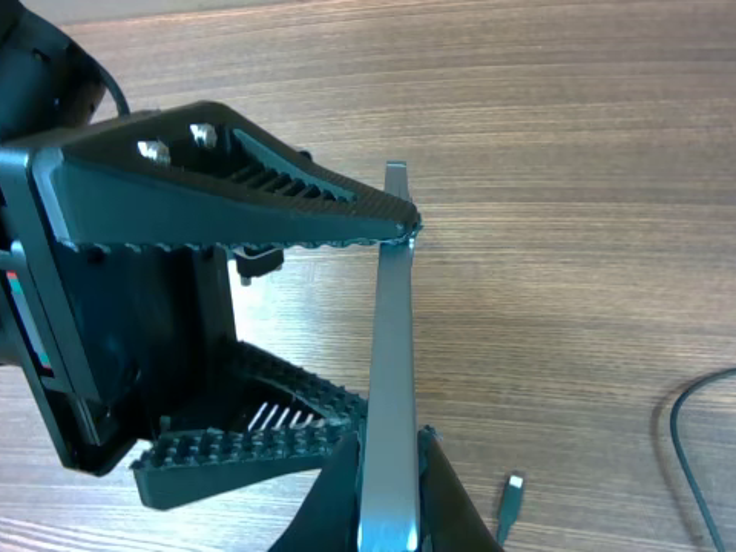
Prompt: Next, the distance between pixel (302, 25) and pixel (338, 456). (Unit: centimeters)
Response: 51.5 centimetres

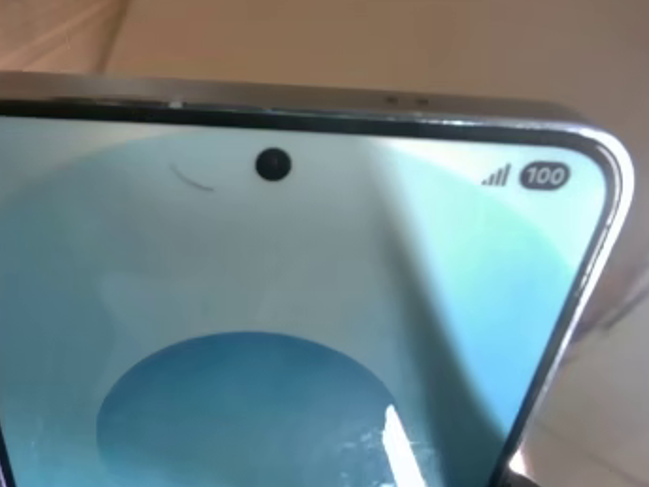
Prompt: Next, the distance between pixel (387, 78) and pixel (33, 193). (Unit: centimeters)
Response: 76.5 centimetres

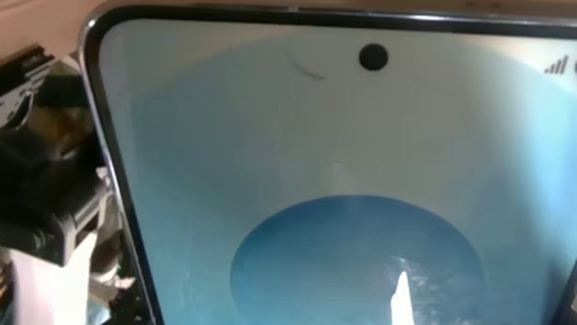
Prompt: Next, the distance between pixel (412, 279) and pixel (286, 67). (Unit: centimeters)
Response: 3.8 centimetres

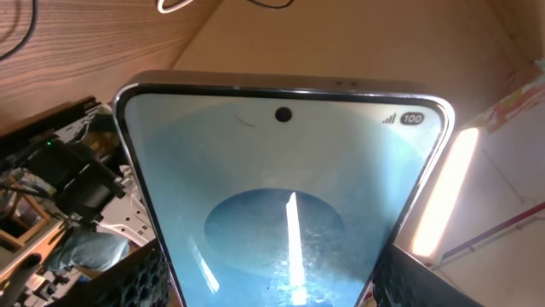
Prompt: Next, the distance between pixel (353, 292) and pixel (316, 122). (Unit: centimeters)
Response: 6.8 centimetres

